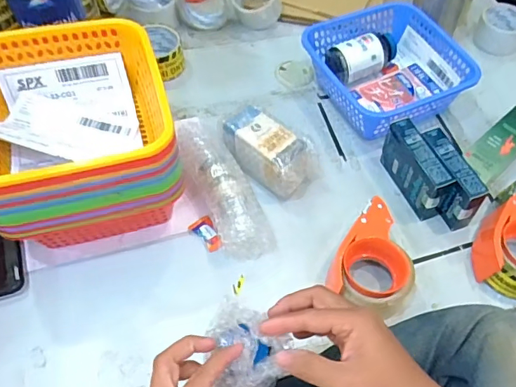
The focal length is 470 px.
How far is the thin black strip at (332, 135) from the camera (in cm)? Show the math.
Edges: (318, 102), (344, 161)
True size ≈ 10.4 cm
Apparent size = √((344 − 318)² + (161 − 102)²) = 64 px
Depth = focal length × true size / apparent size = 470 × 10.4 / 64 = 76.4 cm
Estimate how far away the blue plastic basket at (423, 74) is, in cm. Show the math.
Edges: (322, 90), (452, 38)
True size ≈ 23.0 cm
Apparent size = √((452 − 322)² + (90 − 38)²) = 140 px
Depth = focal length × true size / apparent size = 470 × 23.0 / 140 = 77.2 cm
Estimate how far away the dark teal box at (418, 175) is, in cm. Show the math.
Edges: (387, 132), (442, 205)
True size ≈ 12.9 cm
Apparent size = √((442 − 387)² + (205 − 132)²) = 91 px
Depth = focal length × true size / apparent size = 470 × 12.9 / 91 = 66.6 cm
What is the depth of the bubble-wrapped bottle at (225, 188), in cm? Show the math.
Edges: (188, 118), (257, 257)
True size ≈ 21.4 cm
Apparent size = √((257 − 188)² + (257 − 118)²) = 155 px
Depth = focal length × true size / apparent size = 470 × 21.4 / 155 = 64.9 cm
